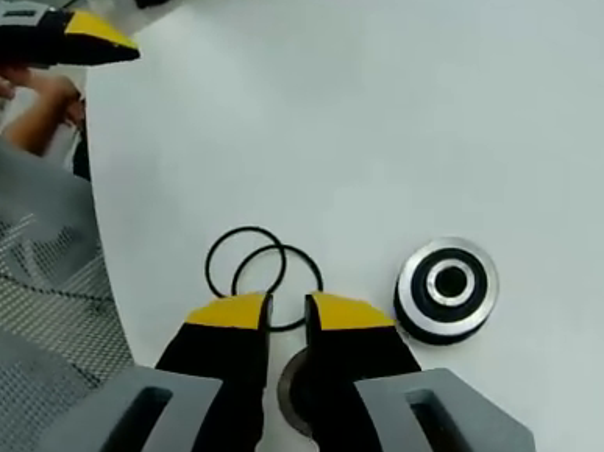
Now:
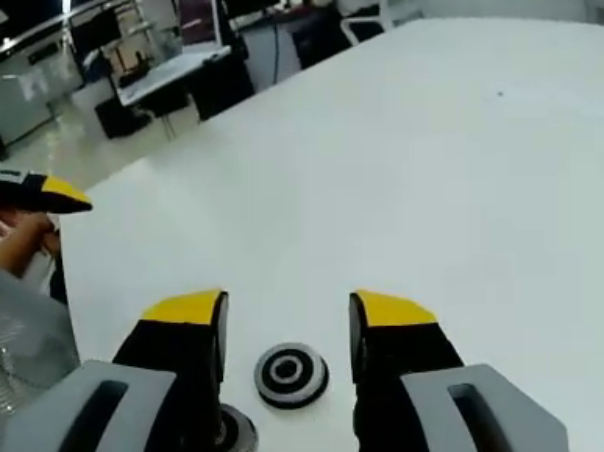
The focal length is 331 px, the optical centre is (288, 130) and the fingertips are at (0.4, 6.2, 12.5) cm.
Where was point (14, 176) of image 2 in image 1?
[27, 18]
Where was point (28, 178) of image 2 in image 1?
[47, 17]
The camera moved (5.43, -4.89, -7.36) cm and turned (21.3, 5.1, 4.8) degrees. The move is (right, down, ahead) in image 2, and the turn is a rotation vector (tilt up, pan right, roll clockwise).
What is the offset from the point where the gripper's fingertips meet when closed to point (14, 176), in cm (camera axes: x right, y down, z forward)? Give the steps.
Same point in image 1: (27, 18)
Lens distortion: too large to triangulate
Depth: about 20.9 cm
Right of the camera: about -23.4 cm
Down from the camera: about 4.0 cm
From the fingertips = (right, down, depth) - fingertips = (-23.4, 4.0, 20.9) - (0.4, 6.2, 12.5) = (-23.8, -2.2, 8.4) cm
Between the fingers? no
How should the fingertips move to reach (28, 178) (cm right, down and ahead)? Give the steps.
Same point in image 1: (47, 17)
Lens distortion: too large to triangulate
Depth: about 21.5 cm
Right of the camera: about -22.1 cm
Down from the camera: about 4.1 cm
From the fingertips = (right, down, depth) - fingertips = (-22.1, 4.1, 21.5) - (0.4, 6.2, 12.5) = (-22.5, -2.1, 9.0) cm
Between the fingers? no
